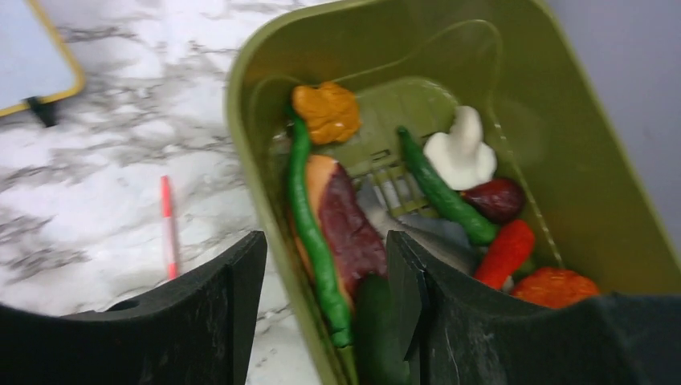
which of point (627, 254) and point (556, 192) does the camera see from farther away
Answer in JSON. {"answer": "point (556, 192)"}
The bin @ (594, 200) — depth, in centimetres? Answer in JSON. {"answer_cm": 30.1}
how far is point (627, 254) from the bin @ (594, 200) in real life
(in centimetres) Answer in JSON. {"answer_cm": 5.1}
i need the depth for point (182, 227)
(in centimetres) Answer in JSON. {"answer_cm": 36.4}
Quick one: depth of point (118, 169), in centimetres? Answer in JSON. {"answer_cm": 36.5}
